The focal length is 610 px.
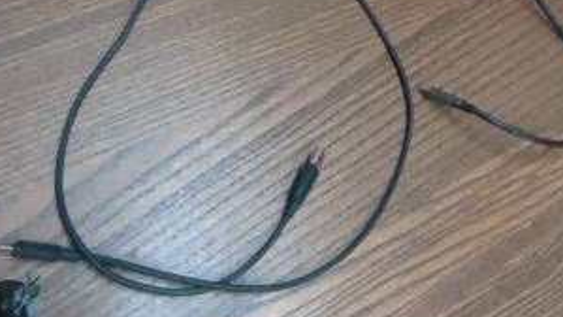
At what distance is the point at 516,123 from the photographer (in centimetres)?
46.6

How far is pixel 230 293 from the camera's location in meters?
0.38

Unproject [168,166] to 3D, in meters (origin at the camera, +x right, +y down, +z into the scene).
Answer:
(-0.069, 0.004, 0.393)

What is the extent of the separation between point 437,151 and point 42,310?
27.3 cm

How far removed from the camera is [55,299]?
14.12 inches

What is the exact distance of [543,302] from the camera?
0.43 meters

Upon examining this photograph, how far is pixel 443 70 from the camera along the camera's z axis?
0.46 metres

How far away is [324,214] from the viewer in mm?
409

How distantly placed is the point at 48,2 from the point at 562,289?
0.41 metres

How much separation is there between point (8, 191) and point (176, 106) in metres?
0.11

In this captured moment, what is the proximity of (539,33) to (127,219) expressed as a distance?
36.2cm

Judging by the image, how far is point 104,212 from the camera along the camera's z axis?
0.38 m

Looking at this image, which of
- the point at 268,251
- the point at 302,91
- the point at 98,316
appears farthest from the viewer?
the point at 302,91

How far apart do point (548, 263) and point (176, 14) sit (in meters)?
0.32

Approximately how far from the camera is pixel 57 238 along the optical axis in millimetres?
367

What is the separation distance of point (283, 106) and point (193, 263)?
0.391ft

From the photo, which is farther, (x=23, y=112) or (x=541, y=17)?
(x=541, y=17)

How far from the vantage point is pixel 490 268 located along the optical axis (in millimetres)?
428

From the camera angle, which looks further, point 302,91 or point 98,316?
point 302,91

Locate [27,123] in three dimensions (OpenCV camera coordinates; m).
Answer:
(-0.150, -0.022, 0.380)

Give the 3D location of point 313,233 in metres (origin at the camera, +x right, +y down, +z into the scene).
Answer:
(0.022, 0.048, 0.403)

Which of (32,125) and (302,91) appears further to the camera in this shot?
(302,91)

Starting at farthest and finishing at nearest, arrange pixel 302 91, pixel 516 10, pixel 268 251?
pixel 516 10 → pixel 302 91 → pixel 268 251
